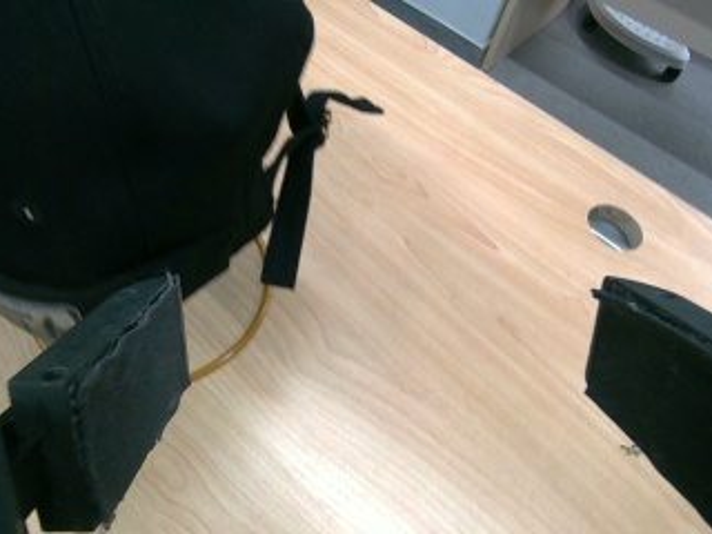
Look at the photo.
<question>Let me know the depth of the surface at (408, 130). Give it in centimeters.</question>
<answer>It's 44.9 centimeters away.</answer>
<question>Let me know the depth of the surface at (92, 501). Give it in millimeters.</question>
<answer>I'd say 64 millimeters.</answer>
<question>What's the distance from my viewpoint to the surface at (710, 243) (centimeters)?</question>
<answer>It's about 43.1 centimeters away.</answer>
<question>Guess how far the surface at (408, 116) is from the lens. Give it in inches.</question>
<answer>Estimated at 18.1 inches.</answer>
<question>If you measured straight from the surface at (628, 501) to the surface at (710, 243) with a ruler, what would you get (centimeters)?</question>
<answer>It's about 25.8 centimeters.</answer>
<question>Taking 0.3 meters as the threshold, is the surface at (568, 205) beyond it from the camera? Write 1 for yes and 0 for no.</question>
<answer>1</answer>
